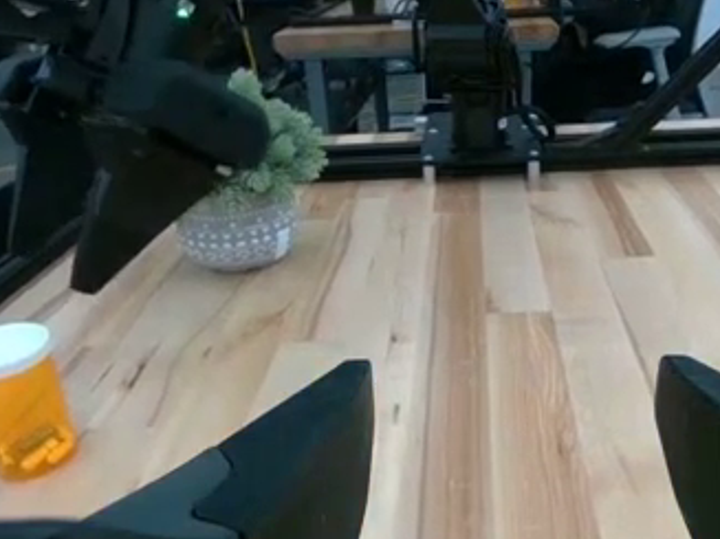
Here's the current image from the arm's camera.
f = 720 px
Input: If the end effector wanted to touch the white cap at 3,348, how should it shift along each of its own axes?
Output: left: 0.227 m, down: 0.097 m, forward: 0.207 m
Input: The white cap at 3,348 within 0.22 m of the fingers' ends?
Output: nope
